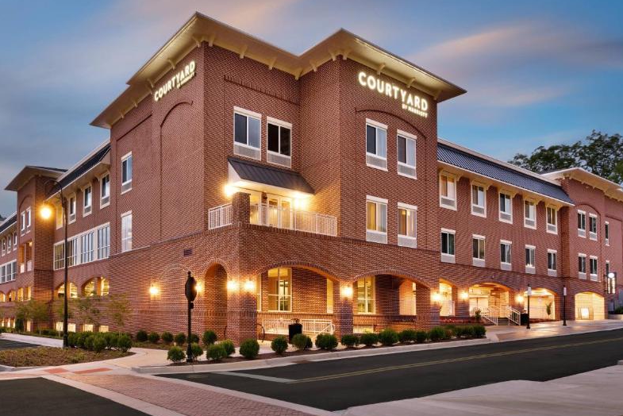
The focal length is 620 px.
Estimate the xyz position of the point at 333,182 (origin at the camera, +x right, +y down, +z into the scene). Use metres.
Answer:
(1.13, -1.33, 31.70)

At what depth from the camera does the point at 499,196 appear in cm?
4832

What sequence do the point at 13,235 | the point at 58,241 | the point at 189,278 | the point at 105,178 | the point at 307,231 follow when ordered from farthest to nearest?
1. the point at 13,235
2. the point at 58,241
3. the point at 105,178
4. the point at 307,231
5. the point at 189,278

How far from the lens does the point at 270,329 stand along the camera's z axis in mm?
29468

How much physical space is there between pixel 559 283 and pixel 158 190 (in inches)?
1404

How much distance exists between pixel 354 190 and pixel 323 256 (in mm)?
4497

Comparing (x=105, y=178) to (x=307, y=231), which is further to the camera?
(x=105, y=178)

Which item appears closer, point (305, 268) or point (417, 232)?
point (305, 268)

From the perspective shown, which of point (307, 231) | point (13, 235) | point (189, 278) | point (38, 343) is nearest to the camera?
point (189, 278)

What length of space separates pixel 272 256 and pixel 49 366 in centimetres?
1010

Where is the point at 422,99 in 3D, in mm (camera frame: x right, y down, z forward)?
(6733, -6576, 37482)

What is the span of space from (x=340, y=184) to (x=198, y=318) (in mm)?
9571

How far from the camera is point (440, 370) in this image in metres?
18.7

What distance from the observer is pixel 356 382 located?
16344mm

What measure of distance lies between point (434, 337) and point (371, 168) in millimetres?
9475

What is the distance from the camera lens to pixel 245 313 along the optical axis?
1045 inches

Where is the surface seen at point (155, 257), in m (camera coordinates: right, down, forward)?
(-8.54, 2.70, 33.79)

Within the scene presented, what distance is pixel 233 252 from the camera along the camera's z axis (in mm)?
26727

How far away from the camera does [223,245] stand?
27.6 meters

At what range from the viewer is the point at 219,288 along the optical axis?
29.7m

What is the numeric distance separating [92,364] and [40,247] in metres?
37.3

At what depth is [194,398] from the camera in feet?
44.8

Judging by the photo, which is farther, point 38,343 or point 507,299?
point 507,299
